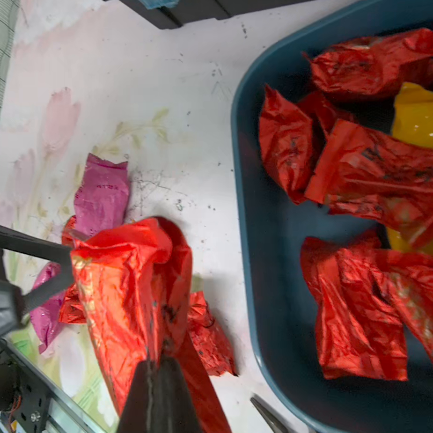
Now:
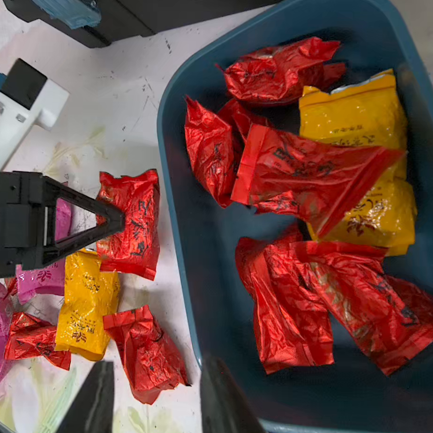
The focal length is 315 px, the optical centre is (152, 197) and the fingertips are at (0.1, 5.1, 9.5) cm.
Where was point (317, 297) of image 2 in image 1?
[392, 309]
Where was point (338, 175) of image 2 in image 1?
out of view
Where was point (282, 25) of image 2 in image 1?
[387, 12]
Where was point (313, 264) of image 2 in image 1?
[394, 274]
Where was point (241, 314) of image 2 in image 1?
[301, 315]
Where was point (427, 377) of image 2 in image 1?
out of view
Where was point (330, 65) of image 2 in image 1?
out of view
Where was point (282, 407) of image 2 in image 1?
[337, 413]
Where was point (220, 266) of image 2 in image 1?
[282, 263]
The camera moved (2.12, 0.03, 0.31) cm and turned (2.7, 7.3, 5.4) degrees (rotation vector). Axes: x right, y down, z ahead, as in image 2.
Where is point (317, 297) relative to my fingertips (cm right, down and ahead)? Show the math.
Match in image 1: (392, 309)
Lens distortion: small
With the camera's turn undone = (392, 309) rotated by (-2.7, -7.3, -5.4) degrees = (346, 296)
Shift in x = 346 - 317 = 29 px
Pixels from centre = 346 - 152 = 194 px
Depth = (focal length * move right - pixels from centre * move ahead) / shift = (315 * 2.12 - 194 * 0.31) / 29 = (667.8 - 60.14) / 29 = 607.66 / 29 = 21.0 cm
Right of the camera: about 11.0 cm
Down from the camera: about 6.2 cm
From the fingertips = (right, down, depth) - fingertips = (11.0, 6.2, 21.0) - (0.1, 5.1, 9.5) = (10.9, 1.1, 11.5) cm
If I closed now, would that point be between the fingertips? no
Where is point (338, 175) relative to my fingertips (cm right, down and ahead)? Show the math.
Match in image 1: out of view, so can't triangulate
Depth by eye: about 16.8 cm
Right of the camera = (x - centre x) * depth / focal length = (338 - 152) * 16.8 / 315 = 9.9 cm
Down from the camera = (y - centre y) * depth / focal length = (175 - 197) * 16.8 / 315 = -1.2 cm
From the fingertips = (right, down, depth) - fingertips = (9.9, -1.2, 16.8) - (0.1, 5.1, 9.5) = (9.8, -6.3, 7.3) cm
If I closed now, would that point be between the fingertips? no
